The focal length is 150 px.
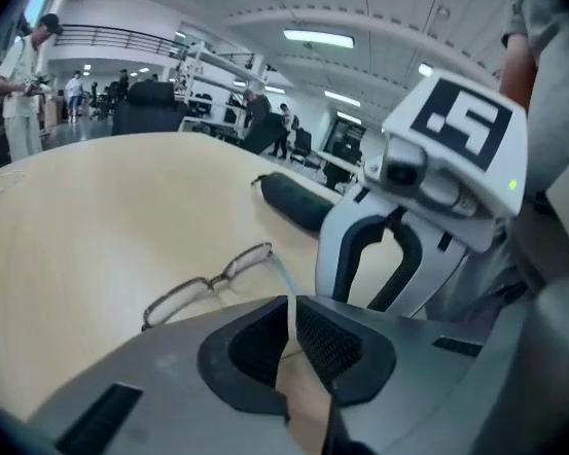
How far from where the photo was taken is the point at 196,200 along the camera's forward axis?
231 millimetres

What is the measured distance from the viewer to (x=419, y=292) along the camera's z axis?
0.275ft

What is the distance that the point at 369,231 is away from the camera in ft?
0.394

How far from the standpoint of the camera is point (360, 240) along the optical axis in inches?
4.91

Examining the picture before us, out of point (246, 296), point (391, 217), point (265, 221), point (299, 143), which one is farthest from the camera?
point (299, 143)

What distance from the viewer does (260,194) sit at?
31.5 cm

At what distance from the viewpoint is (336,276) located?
0.115 metres

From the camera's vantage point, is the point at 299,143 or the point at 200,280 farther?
the point at 299,143

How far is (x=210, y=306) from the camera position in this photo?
12.5 centimetres

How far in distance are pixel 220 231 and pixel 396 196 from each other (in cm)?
19.8

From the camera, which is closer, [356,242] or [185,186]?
[356,242]

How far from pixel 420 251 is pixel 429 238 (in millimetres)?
12

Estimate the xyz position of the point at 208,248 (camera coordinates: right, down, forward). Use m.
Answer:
(-0.088, 0.025, 0.170)

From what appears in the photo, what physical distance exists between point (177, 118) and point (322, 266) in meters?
1.168

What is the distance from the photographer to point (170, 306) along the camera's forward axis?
0.109 metres

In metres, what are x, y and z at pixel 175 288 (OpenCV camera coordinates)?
(-0.100, 0.057, 0.121)

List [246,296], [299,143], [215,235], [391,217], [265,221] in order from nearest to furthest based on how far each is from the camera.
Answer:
1. [391,217]
2. [246,296]
3. [215,235]
4. [265,221]
5. [299,143]

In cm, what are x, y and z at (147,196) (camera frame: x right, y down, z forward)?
(-21.6, -4.8, 19.7)

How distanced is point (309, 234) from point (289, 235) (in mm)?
38

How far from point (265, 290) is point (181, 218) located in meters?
0.147

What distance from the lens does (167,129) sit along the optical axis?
0.728m

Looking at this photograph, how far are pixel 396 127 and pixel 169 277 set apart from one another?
0.230 meters
